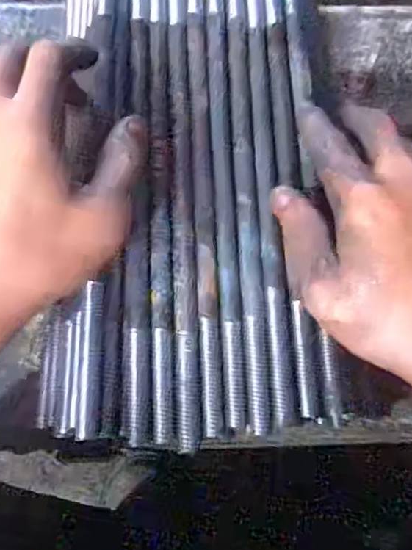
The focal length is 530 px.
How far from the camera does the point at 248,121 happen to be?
31.2cm

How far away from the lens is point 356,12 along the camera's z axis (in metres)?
0.393

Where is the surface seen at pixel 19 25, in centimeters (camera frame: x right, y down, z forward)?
(-13.6, -18.2, 38.1)

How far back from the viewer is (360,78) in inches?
15.09

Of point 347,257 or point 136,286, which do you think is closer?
point 347,257

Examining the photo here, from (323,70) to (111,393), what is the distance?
270 mm

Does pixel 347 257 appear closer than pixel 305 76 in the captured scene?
Yes

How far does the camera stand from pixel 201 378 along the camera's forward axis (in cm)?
27.7

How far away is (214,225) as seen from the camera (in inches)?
11.61

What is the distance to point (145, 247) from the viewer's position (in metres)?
0.291

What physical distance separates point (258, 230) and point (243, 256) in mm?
17

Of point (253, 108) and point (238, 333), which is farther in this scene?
point (253, 108)

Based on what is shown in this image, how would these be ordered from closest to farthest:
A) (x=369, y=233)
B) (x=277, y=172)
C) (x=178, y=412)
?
(x=369, y=233) → (x=178, y=412) → (x=277, y=172)

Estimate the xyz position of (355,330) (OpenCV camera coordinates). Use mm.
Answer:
(66, 25, 235)

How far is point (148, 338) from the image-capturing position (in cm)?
28.0

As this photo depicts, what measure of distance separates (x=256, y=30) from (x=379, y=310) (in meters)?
0.200

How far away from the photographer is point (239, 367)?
10.92 inches

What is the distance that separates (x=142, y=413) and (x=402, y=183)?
0.549 ft

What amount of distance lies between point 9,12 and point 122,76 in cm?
13.3

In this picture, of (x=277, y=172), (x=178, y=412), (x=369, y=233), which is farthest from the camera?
(x=277, y=172)

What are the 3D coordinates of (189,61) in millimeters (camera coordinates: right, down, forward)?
(-10, -132, 322)

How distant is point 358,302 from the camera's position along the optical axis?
234 mm

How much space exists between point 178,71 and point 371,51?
0.530 feet
